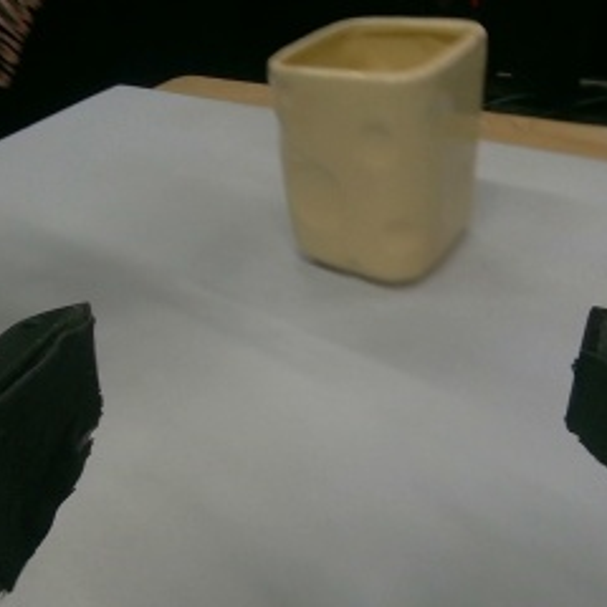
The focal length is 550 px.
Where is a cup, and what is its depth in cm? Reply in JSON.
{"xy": [380, 145], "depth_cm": 23.5}
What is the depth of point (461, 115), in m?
0.250
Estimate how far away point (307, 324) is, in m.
0.276
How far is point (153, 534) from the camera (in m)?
0.201
